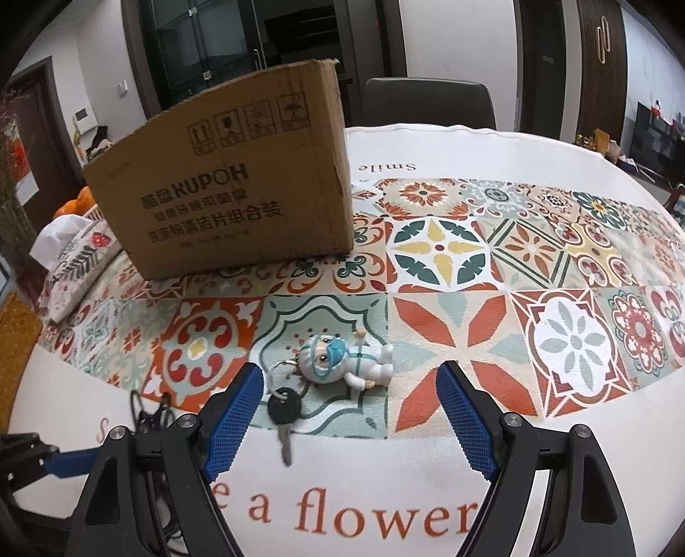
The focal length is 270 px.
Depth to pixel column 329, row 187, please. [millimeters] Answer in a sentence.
The camera is 175 millimetres from pixel column 329, row 187.
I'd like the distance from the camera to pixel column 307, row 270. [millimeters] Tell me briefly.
215 millimetres from the camera.
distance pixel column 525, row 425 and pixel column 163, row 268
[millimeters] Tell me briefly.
Around 298 millimetres, point to point.
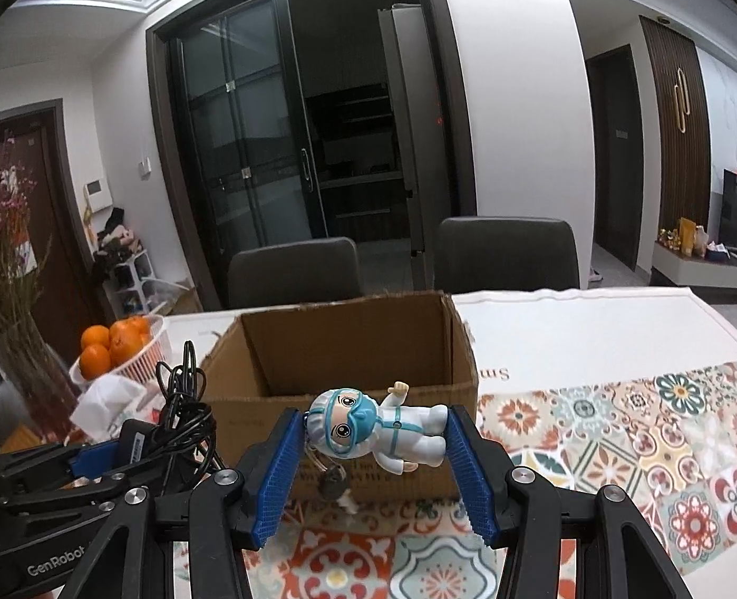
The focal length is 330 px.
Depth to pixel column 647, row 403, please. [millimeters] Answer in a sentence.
The camera is 294 millimetres from pixel column 647, row 403.
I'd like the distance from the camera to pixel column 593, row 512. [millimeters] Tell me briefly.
56 millimetres from the camera.
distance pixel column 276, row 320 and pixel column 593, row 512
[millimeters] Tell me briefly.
Around 337 millimetres, point to point.
